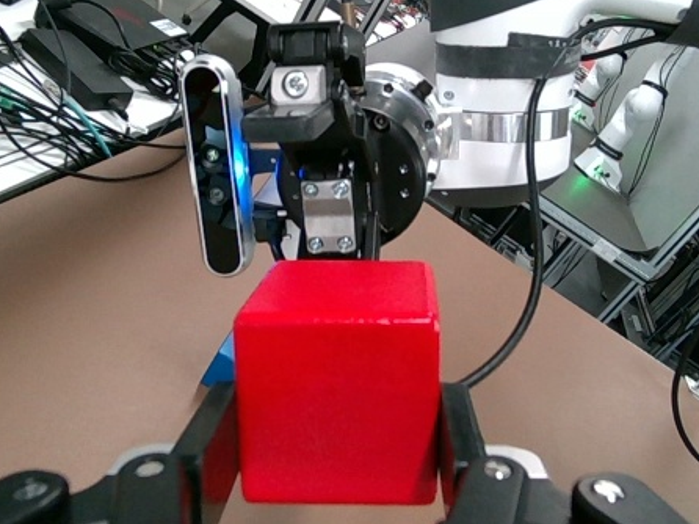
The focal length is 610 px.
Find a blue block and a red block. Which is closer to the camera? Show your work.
Blue block: pixel (220, 366), depth ~ 64.0 cm
Red block: pixel (337, 339), depth ~ 14.0 cm
Compare the depths: 14.0 < 64.0
Closer: red block
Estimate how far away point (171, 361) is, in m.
0.65
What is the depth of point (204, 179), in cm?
28.6
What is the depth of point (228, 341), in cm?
65.2
